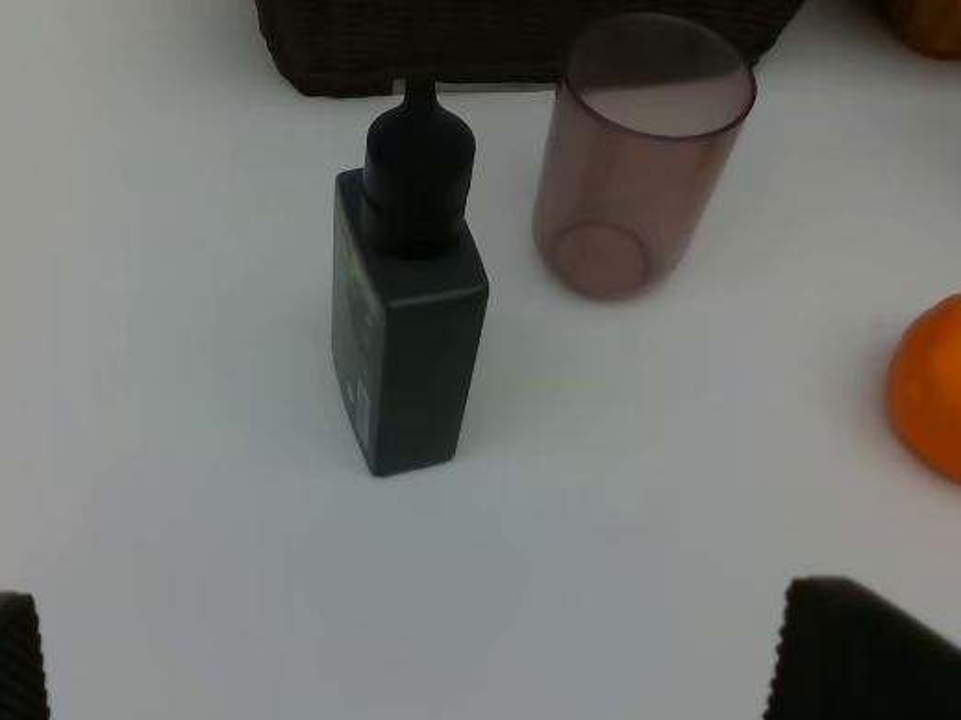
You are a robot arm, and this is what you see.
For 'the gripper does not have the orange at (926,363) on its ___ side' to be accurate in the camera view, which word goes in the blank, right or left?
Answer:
Left.
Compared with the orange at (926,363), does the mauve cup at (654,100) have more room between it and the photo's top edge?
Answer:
No.
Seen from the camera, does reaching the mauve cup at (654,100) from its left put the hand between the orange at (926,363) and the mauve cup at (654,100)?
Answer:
No.
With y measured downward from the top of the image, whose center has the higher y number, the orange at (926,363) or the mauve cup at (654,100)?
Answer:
The orange.
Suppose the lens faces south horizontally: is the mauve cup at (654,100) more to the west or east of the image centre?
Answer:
West.
